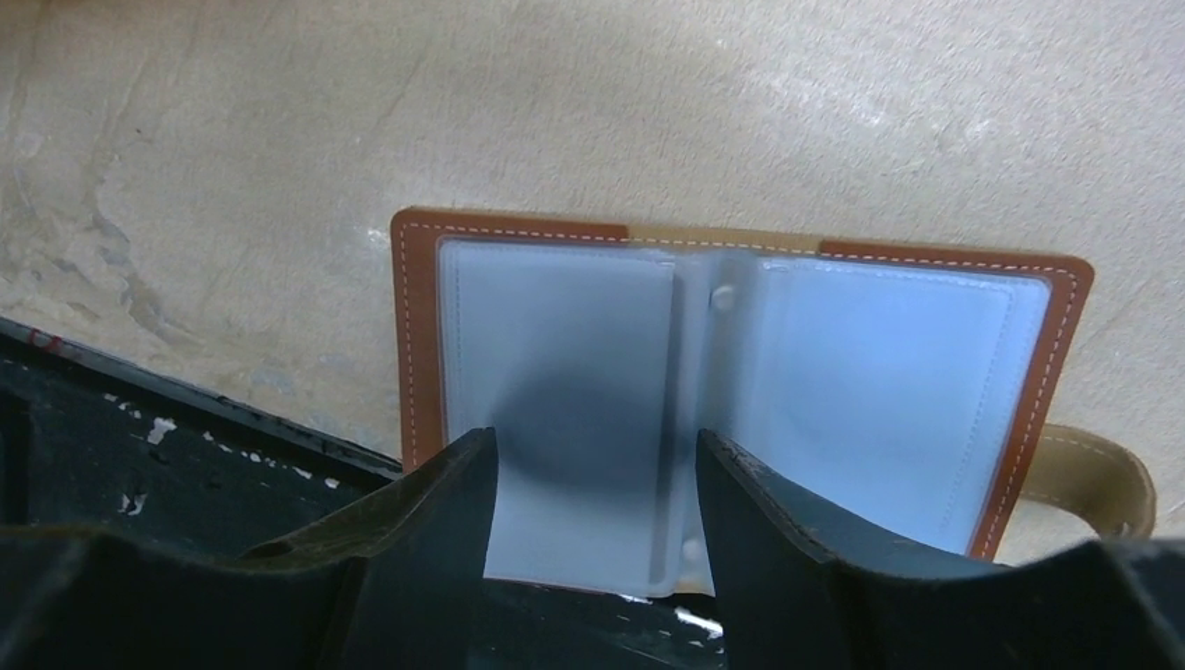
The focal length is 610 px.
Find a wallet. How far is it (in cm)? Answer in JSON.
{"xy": [602, 338], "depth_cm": 14.6}
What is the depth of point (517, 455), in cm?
15.9
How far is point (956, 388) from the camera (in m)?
0.141
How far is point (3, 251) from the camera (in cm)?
16.3
